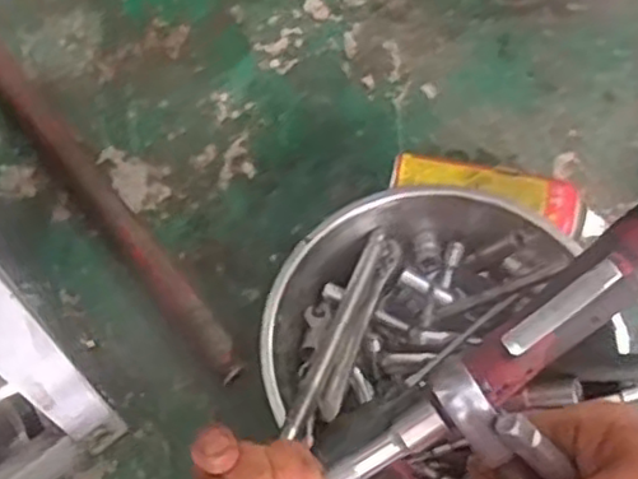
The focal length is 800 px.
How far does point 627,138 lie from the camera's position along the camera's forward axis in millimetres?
785

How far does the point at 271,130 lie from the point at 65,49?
0.22 m

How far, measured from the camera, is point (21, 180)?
0.74 m

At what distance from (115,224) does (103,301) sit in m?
0.07

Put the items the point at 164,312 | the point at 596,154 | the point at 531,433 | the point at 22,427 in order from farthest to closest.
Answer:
the point at 596,154, the point at 164,312, the point at 22,427, the point at 531,433

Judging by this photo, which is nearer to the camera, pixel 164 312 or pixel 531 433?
pixel 531 433

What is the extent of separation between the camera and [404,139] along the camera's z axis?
2.591 feet

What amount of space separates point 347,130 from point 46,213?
0.29 m

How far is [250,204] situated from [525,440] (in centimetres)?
48.1

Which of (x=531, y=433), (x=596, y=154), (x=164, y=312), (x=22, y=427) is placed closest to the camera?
(x=531, y=433)

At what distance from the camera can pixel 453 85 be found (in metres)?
0.81

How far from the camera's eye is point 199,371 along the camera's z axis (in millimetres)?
672

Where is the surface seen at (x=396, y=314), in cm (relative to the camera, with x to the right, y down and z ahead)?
(6.3, 6.3, 66.2)

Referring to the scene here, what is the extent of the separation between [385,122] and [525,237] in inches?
7.83

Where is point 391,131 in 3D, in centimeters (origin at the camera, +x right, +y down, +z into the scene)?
(6.8, -10.1, 79.0)

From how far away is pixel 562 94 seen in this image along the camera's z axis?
80.4cm

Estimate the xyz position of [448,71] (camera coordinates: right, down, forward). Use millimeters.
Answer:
(126, -162, 819)

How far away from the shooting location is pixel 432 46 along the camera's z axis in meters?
0.83

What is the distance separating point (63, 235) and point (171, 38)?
0.23 m

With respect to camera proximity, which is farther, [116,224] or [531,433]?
[116,224]

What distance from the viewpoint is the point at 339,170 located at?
0.77 metres

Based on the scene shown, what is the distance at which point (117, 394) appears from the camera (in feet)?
2.17
